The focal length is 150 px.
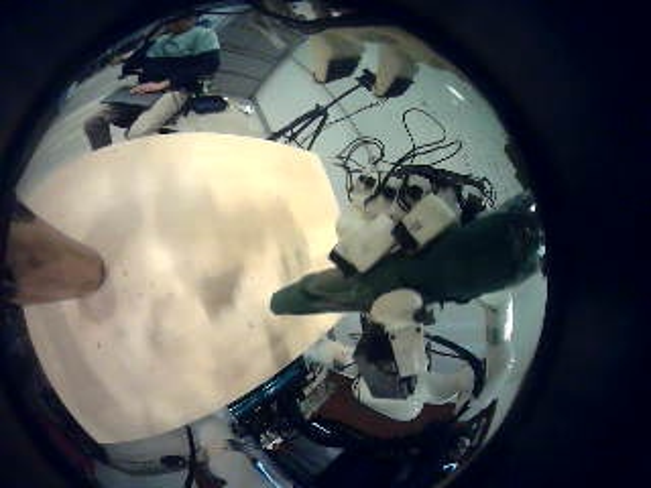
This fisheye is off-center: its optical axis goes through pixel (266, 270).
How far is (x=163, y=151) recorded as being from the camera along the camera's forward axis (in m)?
0.274

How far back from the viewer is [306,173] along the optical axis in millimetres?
553

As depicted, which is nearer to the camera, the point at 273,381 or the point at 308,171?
the point at 273,381

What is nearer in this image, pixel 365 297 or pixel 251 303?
pixel 365 297

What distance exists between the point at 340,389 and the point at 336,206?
185.6 centimetres

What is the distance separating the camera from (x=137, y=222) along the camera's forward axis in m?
0.251

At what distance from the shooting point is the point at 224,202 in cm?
36.5

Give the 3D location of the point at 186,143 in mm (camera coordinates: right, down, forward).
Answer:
(-229, -354, 305)

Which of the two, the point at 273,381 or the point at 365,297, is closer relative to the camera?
the point at 365,297

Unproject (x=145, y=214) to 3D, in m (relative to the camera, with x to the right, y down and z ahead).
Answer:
(-0.268, -0.123, 0.260)

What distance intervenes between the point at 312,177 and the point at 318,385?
2.080 m

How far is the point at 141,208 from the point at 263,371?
51.4cm

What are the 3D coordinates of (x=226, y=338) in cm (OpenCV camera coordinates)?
(-10.2, 16.4, 34.1)

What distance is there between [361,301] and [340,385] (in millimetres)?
1969

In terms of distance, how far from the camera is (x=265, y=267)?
0.417 meters

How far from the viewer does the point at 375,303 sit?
73mm

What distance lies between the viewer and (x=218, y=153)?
358mm

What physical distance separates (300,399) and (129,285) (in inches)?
30.17

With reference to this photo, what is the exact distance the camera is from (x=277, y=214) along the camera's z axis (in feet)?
1.489

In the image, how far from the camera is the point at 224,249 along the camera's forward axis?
1.174ft

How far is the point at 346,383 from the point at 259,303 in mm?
1716

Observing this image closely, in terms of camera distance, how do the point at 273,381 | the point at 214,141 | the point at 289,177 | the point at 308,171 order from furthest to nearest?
the point at 308,171 → the point at 289,177 → the point at 273,381 → the point at 214,141

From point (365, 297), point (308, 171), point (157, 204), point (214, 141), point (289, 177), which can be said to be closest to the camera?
point (365, 297)
